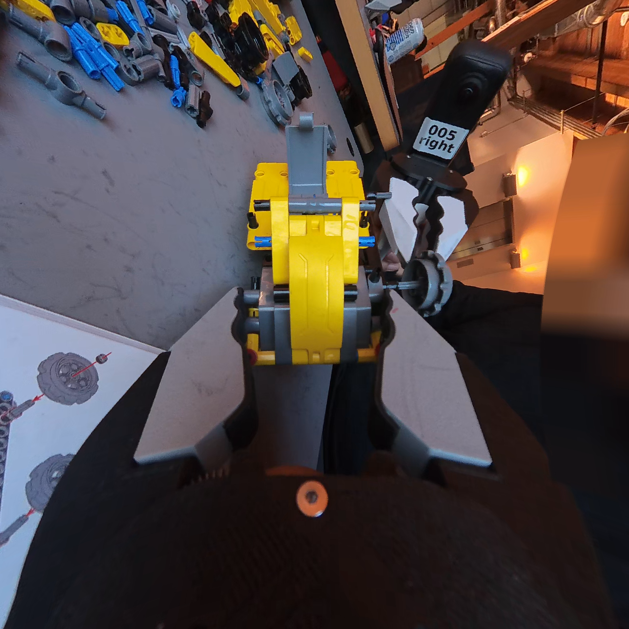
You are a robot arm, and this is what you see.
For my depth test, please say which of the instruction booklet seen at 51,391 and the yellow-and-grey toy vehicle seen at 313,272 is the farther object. the yellow-and-grey toy vehicle
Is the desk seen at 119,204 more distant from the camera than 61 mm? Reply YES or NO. YES
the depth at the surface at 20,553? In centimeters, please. roughly 6.5 cm
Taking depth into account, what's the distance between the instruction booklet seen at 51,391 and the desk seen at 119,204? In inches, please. roughly 2.9 in
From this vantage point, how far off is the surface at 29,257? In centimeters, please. roughly 8.1 cm
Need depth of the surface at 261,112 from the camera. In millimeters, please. roughly 232 mm
